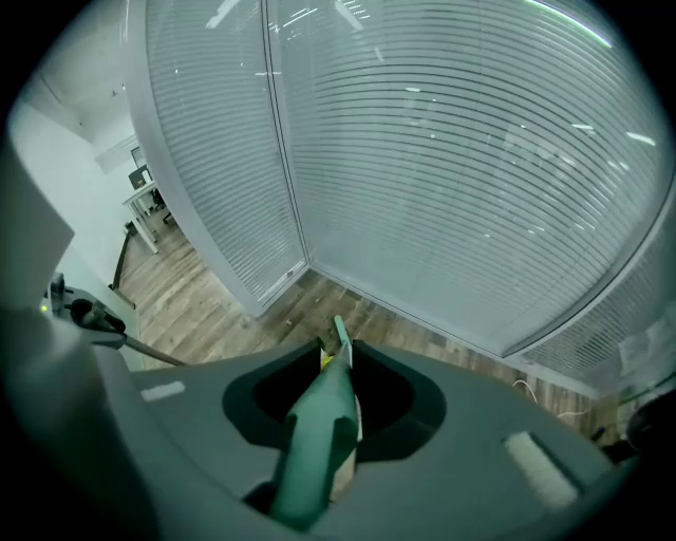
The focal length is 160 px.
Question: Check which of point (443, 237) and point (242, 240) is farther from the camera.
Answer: point (242, 240)

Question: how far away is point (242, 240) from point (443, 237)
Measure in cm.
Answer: roughly 74.9 cm

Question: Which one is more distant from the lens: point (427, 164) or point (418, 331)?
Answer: point (418, 331)

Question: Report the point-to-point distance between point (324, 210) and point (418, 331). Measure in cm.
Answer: roughly 73.4 cm

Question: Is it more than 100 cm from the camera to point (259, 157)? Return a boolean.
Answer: false

